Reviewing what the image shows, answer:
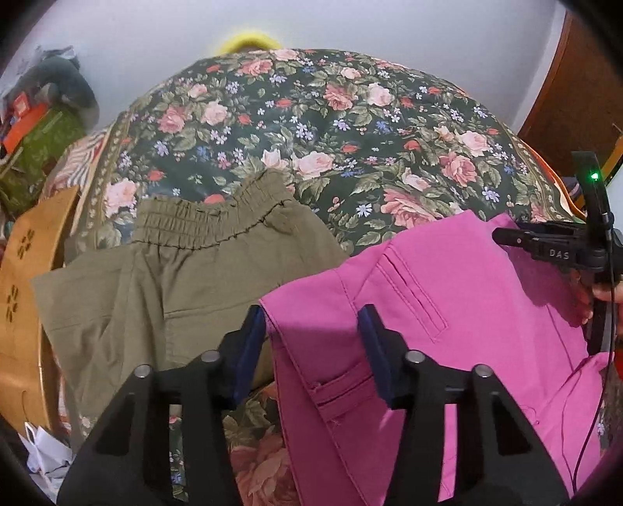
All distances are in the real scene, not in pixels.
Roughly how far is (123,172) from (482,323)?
1.356 ft

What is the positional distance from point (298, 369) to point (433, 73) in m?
1.63

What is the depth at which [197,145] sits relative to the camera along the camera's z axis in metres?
0.28

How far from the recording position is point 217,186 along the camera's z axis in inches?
10.99

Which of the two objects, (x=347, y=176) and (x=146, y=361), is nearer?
(x=146, y=361)

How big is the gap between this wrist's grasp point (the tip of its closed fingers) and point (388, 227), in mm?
83

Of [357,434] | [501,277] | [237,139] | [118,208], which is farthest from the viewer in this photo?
[237,139]

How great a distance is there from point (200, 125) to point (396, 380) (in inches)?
14.54

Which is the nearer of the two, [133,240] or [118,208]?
[133,240]

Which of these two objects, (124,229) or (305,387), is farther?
(124,229)

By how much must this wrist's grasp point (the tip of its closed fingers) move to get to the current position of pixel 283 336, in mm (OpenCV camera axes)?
(-14, 7, -18)

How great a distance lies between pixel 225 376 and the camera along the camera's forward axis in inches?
2.76

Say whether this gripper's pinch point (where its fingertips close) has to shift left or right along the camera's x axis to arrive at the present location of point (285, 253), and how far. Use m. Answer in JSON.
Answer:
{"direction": "left", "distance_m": 0.021}

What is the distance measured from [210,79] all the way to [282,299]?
15.74 inches

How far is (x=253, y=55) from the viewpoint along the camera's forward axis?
33.5 cm

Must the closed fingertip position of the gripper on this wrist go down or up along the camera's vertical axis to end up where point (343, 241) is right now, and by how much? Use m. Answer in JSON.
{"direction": "up", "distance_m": 0.042}

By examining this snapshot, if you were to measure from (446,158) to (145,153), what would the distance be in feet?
1.37

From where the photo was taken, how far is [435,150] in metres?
0.28

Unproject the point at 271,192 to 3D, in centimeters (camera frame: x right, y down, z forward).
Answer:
(-3.7, -5.3, 21.3)

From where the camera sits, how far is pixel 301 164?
30.3cm

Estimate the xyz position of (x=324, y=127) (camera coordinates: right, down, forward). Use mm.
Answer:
(18, -182, 322)

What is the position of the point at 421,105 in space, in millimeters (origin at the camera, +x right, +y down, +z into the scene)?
(182, -244, 317)

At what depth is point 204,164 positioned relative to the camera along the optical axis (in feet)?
0.92

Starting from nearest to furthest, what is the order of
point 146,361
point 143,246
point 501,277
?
point 501,277
point 146,361
point 143,246

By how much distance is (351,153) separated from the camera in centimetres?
29.7

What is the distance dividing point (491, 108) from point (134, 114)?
85.57 inches

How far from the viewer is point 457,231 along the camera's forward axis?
147mm
